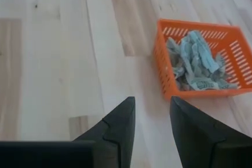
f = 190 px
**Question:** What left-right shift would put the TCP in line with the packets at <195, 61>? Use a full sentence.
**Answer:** The left-right offset of the packets at <195, 61> with respect to the end effector is 7.1 centimetres right.

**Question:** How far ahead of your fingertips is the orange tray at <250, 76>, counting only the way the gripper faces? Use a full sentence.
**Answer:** The fingertips would draw even with the orange tray at <250, 76> after a forward move of 16.9 centimetres.

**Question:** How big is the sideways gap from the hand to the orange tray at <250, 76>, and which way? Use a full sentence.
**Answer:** Relative to the jaws, the side-to-side position of the orange tray at <250, 76> is 16.5 centimetres right.

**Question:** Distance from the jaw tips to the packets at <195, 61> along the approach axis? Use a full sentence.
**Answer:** The remaining forward travel before the fingers are even with the packets at <195, 61> is 14.8 centimetres.

